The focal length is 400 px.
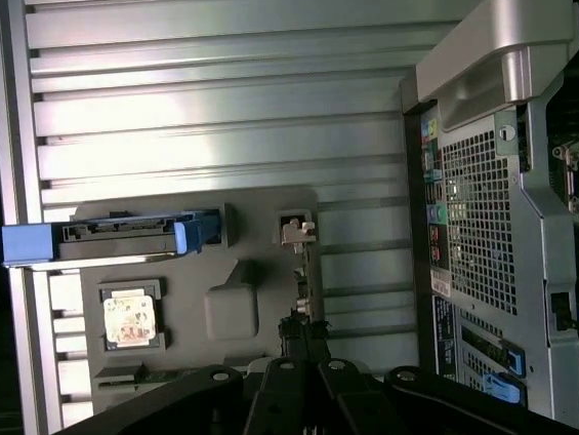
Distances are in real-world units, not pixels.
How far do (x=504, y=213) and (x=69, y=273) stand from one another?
14.11 inches

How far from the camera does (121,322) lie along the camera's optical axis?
0.345 m

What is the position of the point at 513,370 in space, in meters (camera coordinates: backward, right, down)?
(-0.236, 0.131, 0.089)

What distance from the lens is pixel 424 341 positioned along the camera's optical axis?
0.361 metres

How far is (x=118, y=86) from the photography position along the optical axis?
0.362 m

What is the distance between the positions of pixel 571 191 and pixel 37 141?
0.483 meters

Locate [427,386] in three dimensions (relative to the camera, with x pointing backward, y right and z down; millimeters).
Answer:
(-100, 34, 42)

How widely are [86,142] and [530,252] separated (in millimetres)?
358

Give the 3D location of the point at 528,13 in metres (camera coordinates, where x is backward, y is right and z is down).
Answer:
(-0.204, 0.121, -0.103)

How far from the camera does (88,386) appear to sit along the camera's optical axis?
36.8 centimetres

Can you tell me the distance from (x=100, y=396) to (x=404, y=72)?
402 millimetres

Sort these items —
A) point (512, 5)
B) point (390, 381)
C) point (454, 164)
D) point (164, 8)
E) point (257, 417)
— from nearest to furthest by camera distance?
point (257, 417) < point (390, 381) < point (512, 5) < point (454, 164) < point (164, 8)

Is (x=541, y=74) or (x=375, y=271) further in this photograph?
(x=375, y=271)

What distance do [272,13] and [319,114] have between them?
3.94 inches

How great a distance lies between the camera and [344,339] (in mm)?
374

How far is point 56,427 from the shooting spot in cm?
36.9

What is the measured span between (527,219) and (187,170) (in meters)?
0.270

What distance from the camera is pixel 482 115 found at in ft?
0.836

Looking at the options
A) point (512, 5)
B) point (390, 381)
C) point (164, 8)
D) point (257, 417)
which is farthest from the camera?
point (164, 8)

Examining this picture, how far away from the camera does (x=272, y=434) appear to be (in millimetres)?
76

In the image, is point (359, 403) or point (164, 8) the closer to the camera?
point (359, 403)

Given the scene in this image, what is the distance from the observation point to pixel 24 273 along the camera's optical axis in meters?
0.362

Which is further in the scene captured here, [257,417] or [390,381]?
[390,381]
